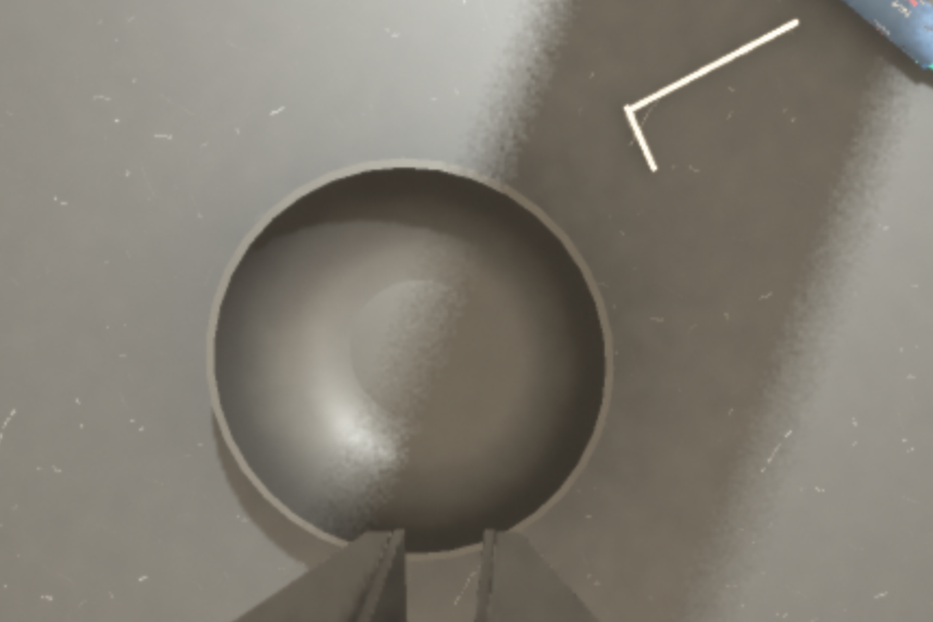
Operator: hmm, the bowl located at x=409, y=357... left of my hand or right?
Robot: left
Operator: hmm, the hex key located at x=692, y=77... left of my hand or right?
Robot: right
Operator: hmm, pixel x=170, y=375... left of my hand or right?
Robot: left
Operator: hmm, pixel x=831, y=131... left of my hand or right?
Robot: right
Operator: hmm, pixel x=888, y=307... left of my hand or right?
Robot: right
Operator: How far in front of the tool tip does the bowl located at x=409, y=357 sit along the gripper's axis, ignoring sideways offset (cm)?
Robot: 25.4
